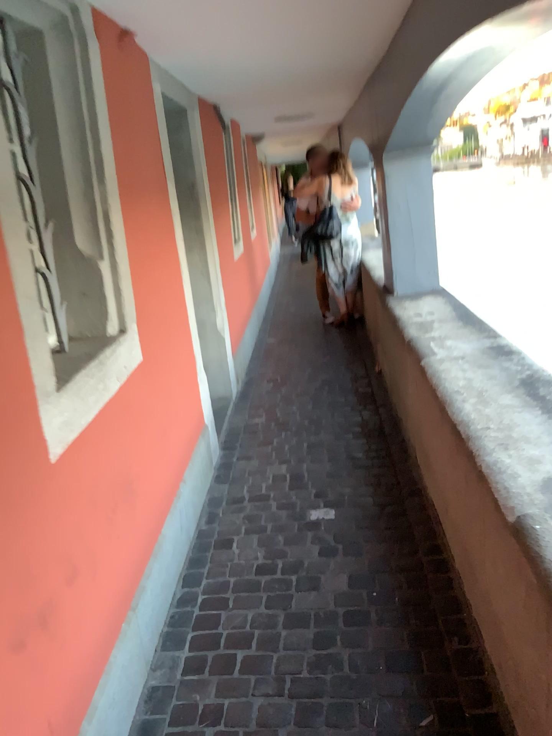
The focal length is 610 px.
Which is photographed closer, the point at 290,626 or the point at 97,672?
the point at 97,672

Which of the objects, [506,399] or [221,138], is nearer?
[506,399]

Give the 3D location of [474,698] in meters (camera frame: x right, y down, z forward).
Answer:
(0.53, 0.89, 1.62)

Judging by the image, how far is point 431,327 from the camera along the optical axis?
2.99m

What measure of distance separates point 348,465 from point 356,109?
2.36m

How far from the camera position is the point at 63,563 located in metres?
1.41

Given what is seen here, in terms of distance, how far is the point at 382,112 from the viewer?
131 inches

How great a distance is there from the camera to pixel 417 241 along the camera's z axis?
12.7 feet

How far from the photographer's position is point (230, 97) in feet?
12.8

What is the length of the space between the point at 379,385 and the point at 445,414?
206cm

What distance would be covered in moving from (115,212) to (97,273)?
204 millimetres

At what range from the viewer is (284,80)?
3441mm

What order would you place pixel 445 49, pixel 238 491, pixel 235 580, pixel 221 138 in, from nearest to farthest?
pixel 445 49 < pixel 235 580 < pixel 238 491 < pixel 221 138

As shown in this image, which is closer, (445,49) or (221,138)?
(445,49)

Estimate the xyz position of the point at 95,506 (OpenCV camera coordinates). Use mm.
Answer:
(-482, 391, 1647)

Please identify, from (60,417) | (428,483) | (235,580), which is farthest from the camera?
(428,483)

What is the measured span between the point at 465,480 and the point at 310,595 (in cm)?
68

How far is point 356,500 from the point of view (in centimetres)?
272

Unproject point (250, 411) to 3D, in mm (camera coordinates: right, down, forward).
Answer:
(-158, 330, 3959)

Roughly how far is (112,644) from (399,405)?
206cm

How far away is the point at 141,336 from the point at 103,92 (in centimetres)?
84

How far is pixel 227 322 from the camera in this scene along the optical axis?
4.48 meters

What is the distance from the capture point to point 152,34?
7.82ft
